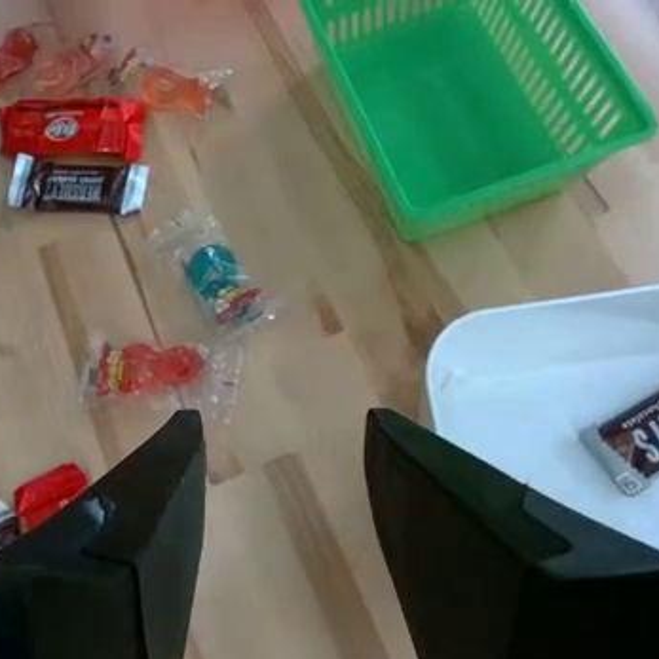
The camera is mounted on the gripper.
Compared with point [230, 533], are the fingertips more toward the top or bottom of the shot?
top
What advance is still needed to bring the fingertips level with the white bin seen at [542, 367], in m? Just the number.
0.160
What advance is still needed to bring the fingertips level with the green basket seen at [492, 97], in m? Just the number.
0.253
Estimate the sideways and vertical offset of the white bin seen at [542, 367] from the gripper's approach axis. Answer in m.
0.124 to the right, then 0.054 down
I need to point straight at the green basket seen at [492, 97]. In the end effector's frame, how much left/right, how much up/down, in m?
0.121 to the right, then 0.061 up
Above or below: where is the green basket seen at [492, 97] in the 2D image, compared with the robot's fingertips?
above
